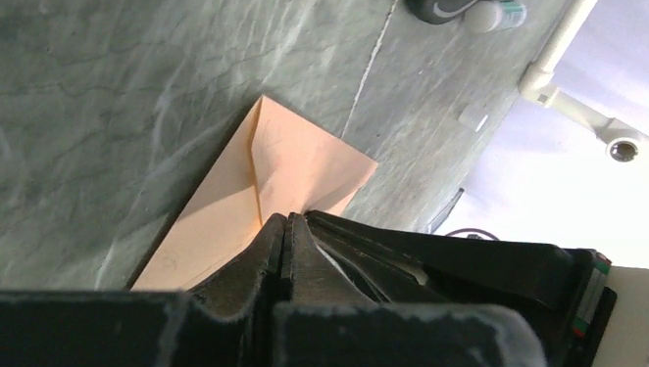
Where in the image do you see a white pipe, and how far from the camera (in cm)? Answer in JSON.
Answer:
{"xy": [572, 26], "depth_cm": 53.7}

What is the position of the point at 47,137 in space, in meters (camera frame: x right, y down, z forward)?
(-0.058, -0.010, 0.085)

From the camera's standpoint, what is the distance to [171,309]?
0.109 feet

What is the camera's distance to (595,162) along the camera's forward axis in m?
0.739

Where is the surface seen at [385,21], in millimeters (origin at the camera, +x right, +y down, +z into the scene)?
(25, -68, 175)

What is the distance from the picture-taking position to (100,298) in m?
0.034

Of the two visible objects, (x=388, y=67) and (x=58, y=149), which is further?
(x=388, y=67)

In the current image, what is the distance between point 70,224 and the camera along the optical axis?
104 mm

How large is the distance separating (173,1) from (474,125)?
484 mm

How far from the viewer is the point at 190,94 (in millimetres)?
111

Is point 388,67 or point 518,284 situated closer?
point 518,284

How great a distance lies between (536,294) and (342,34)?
4.61 inches

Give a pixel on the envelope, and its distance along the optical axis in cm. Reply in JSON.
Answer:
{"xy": [292, 163], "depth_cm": 18.3}

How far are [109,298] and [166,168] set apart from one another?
0.304ft

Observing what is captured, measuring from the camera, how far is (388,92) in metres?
0.226

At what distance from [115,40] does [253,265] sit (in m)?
0.056

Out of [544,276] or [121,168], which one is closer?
[121,168]

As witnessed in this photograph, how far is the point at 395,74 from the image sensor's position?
0.219 meters

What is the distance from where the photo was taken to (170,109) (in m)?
0.108
